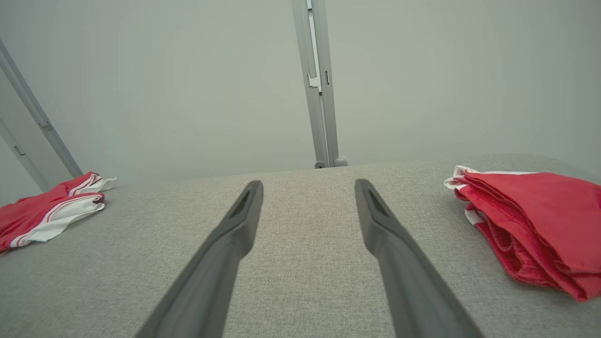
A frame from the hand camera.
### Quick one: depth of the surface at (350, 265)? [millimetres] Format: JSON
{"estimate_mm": 232}

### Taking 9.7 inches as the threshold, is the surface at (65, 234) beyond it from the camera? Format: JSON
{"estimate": true}

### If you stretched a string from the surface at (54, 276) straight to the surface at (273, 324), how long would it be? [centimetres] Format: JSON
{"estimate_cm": 31.6}

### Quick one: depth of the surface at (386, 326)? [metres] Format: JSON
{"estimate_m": 0.179}

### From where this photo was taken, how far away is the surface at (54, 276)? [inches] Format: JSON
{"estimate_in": 11.3}

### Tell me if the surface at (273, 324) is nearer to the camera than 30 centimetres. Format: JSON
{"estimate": true}

